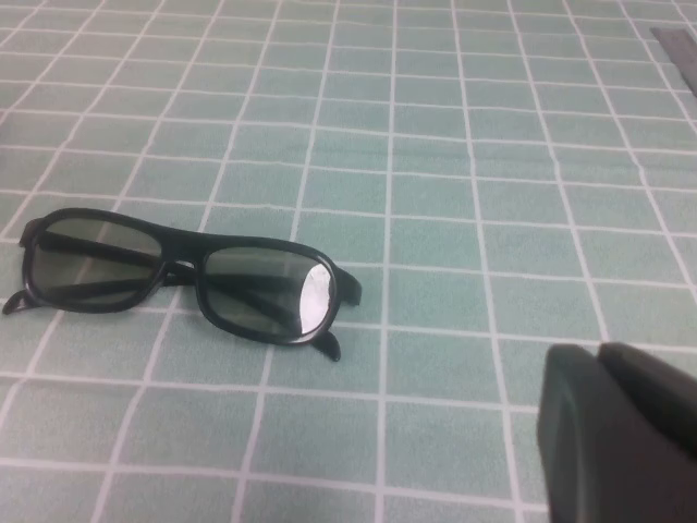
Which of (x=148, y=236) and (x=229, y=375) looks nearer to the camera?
(x=229, y=375)

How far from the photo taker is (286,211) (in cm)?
35.6

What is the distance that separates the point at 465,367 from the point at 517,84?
0.876 ft

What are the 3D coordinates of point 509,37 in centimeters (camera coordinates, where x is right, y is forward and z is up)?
(12.9, 52.8, 18.9)

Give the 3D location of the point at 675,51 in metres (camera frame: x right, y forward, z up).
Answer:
(0.257, 0.520, 0.175)

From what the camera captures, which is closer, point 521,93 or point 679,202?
point 679,202

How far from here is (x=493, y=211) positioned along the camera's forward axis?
1.189 ft

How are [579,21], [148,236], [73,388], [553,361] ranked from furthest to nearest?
[579,21]
[148,236]
[73,388]
[553,361]

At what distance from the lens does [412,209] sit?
361mm

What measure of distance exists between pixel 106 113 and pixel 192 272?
171mm

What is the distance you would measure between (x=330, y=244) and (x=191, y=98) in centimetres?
17.7

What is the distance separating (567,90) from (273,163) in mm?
222

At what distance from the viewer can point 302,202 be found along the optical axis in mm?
363

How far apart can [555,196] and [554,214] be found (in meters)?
0.017

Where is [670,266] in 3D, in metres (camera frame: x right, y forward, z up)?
(0.163, 0.335, 0.005)

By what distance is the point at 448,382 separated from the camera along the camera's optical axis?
0.907ft

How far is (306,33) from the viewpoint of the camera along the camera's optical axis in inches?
20.64

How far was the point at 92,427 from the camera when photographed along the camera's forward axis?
0.835 ft

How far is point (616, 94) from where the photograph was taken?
0.466 metres

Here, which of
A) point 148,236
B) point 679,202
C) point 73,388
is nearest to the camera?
point 73,388

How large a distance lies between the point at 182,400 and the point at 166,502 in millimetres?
43

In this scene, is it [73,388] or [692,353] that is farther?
[692,353]

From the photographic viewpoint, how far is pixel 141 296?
12.00 inches
